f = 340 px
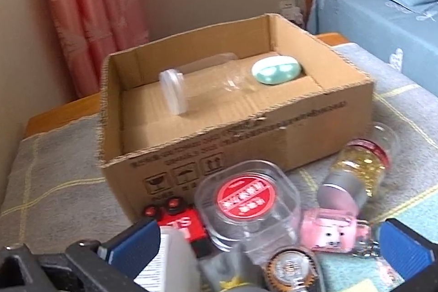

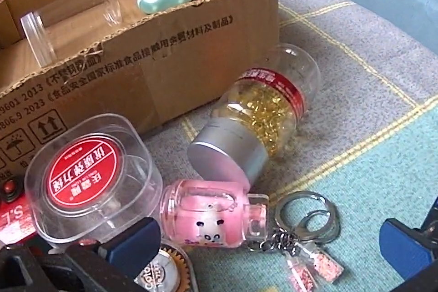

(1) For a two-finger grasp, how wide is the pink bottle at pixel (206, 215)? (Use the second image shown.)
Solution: 3.3 cm.
